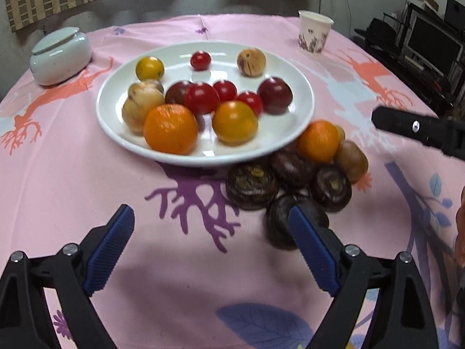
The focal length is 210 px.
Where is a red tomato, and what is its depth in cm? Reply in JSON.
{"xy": [202, 100], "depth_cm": 18.1}
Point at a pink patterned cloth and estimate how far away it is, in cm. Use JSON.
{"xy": [196, 299], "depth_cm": 11.7}
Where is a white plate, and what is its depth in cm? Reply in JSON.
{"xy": [276, 131], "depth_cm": 21.0}
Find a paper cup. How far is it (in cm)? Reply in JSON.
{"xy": [315, 27], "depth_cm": 31.8}
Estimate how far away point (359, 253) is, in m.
0.06
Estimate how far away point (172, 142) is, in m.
0.17
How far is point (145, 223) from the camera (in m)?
0.15
